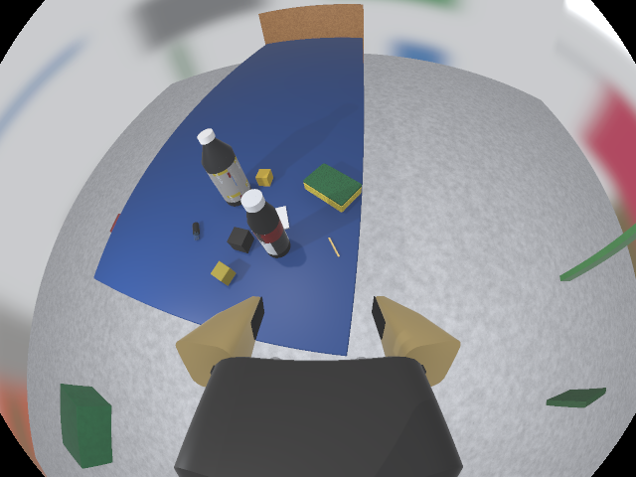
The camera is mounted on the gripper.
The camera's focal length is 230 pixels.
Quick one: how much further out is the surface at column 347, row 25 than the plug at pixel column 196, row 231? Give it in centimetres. 62
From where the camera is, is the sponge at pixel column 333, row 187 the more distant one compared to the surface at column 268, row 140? nope
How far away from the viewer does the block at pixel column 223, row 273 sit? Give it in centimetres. 36
